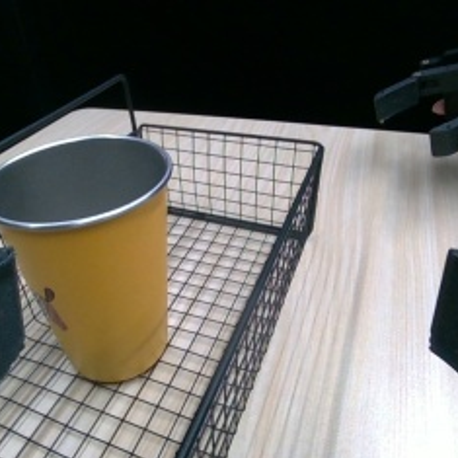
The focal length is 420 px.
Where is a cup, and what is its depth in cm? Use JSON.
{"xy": [88, 264], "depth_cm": 17.0}
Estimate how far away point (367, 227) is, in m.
0.338
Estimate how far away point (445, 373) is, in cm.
22.7
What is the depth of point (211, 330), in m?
0.262
